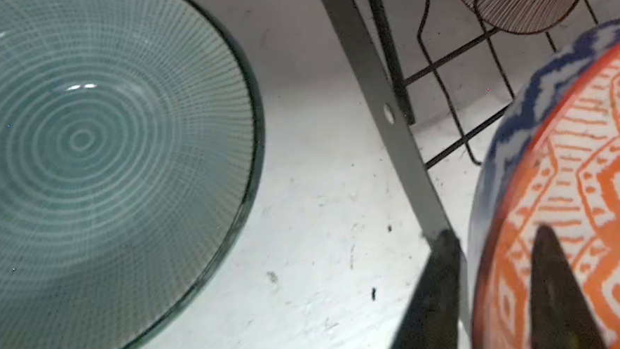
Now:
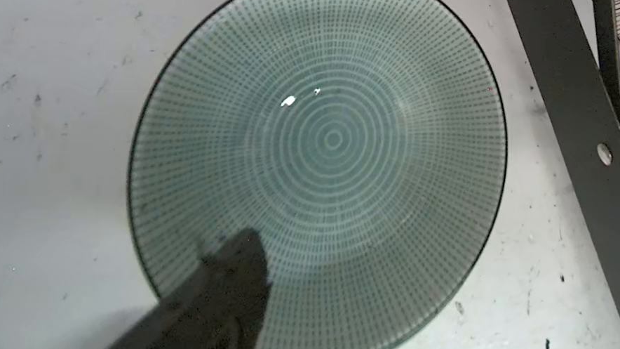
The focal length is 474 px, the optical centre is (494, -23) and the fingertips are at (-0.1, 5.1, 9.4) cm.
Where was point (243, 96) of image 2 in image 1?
out of view
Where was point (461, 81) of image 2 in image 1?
[206, 62]
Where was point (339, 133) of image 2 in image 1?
[89, 131]
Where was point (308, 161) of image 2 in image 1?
[49, 167]
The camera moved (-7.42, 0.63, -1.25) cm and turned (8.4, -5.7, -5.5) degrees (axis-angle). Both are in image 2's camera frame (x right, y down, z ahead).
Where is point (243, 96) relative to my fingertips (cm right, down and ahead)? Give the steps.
Same point in image 1: out of view, so can't triangulate
Estimated depth ~ 17.1 cm
Right of the camera ~ -9.1 cm
Down from the camera ~ 4.0 cm
From the fingertips = (right, down, depth) - fingertips = (-9.1, 4.0, 17.1) - (-0.1, 5.1, 9.4) = (-9.0, -1.1, 7.7) cm
Would the fingertips close on that exact spot? no
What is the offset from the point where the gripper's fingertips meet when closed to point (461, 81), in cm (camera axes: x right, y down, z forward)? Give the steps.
Same point in image 1: (206, 62)
Lens distortion: small
Without the rotation = (206, 62) rotated by (-8.4, 5.7, 5.5) degrees = (249, 104)
Parallax in x = 249 - 461 = -212 px
Pixels from centre = 249 - 494 = -245 px
Depth = (focal length * move right - pixels from centre * move ahead) / parallax = (474 * (-7.42) - (-245) * (-1.25)) / (-212) = (-3517.08 - 306.25) / (-212) = -3823.33 / (-212) = 18.0 cm
Right of the camera ~ -1.3 cm
Down from the camera ~ 3.7 cm
From the fingertips = (right, down, depth) - fingertips = (-1.3, 3.7, 18.0) - (-0.1, 5.1, 9.4) = (-1.2, -1.4, 8.6) cm
Would the fingertips close on that exact spot? no
